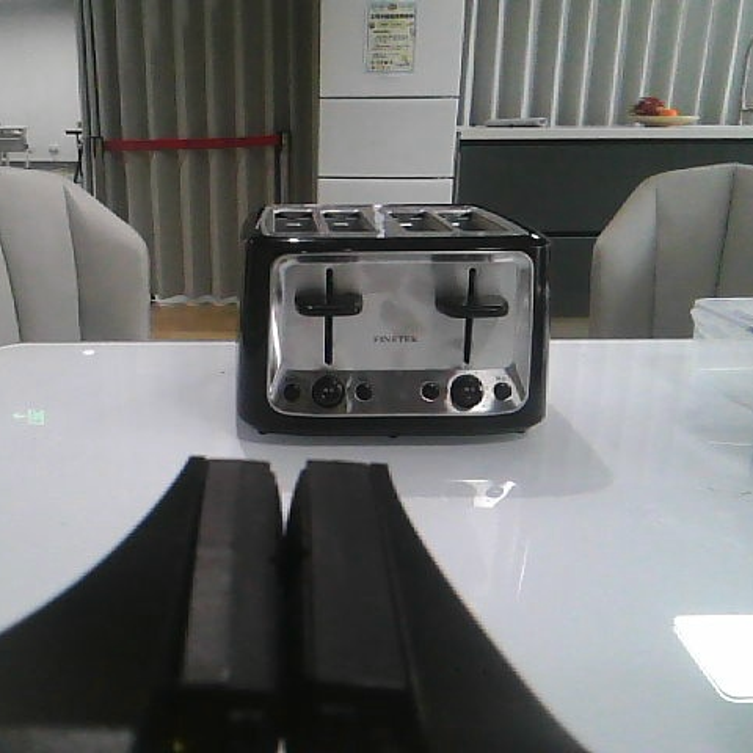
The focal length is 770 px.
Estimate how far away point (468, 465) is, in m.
0.62
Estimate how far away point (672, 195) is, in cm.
170.7
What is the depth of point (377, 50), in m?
3.41
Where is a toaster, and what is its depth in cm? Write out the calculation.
Pixel: (397, 317)
Opposite edges: (240, 319), (546, 319)
Span in pixels = 546 - 240 = 306 px
True span ≈ 25.1 cm
Depth = focal length * true span / span in pixels = 770 * 25.1 / 306 = 63.2 cm
